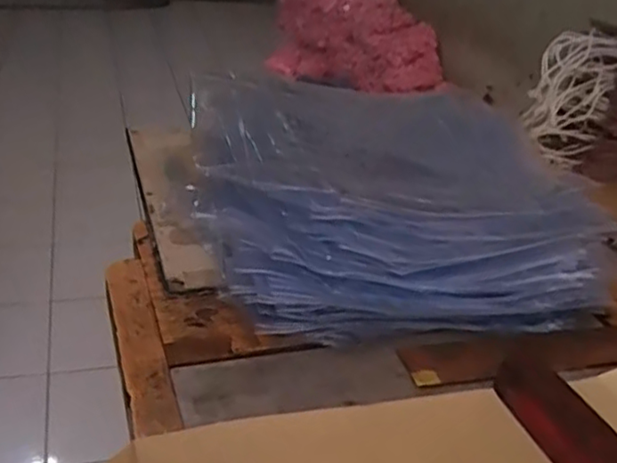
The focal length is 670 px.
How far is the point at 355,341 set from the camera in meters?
0.563

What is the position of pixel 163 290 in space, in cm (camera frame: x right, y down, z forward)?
(-13.1, 5.3, 59.4)

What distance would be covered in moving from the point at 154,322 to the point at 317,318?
13.6 cm

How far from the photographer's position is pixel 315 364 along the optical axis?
534 mm

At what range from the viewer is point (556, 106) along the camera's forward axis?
0.968 meters

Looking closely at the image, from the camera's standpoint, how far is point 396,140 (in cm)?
81.7

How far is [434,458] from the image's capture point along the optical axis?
0.480 metres

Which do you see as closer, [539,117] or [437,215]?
[437,215]

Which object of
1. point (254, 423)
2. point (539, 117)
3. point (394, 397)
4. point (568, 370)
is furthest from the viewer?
point (539, 117)

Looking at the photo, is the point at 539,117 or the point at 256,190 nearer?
the point at 256,190

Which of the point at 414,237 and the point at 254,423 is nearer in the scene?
the point at 254,423

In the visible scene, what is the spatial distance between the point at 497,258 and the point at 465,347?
8.2cm

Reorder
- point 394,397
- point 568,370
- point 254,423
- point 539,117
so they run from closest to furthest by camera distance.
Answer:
point 254,423 → point 394,397 → point 568,370 → point 539,117

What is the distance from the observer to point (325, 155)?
0.739m

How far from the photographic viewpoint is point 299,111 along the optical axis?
2.616 feet

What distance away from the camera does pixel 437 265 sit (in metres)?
0.575

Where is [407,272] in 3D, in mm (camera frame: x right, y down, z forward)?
(83, 35, 566)

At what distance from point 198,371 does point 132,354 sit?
0.054 metres

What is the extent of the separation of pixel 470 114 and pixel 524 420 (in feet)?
1.659

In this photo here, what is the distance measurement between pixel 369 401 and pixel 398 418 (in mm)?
25

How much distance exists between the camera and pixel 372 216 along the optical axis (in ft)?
1.912

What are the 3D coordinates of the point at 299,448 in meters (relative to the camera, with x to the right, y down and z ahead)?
(-0.006, 0.147, 0.454)

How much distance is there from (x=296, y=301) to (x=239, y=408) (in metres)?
0.101
